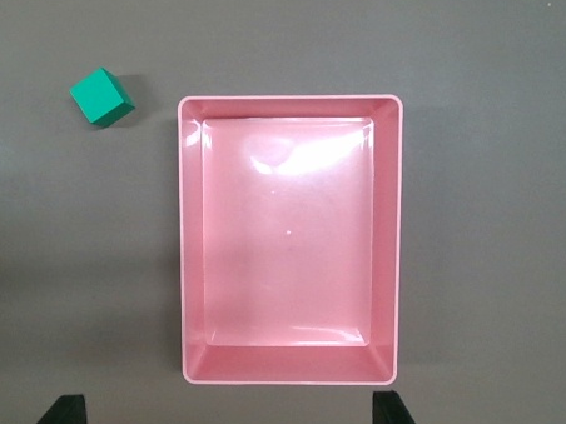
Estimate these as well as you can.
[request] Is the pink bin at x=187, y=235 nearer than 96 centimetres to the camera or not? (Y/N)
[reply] Y
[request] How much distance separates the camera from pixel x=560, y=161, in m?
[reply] 0.626 metres
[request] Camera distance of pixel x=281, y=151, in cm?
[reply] 62.1 centimetres
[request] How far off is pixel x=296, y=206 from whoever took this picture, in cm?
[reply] 62.6 centimetres
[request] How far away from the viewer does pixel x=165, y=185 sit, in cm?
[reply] 62.2 centimetres
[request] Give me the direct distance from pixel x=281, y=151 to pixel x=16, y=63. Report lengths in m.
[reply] 0.359 metres
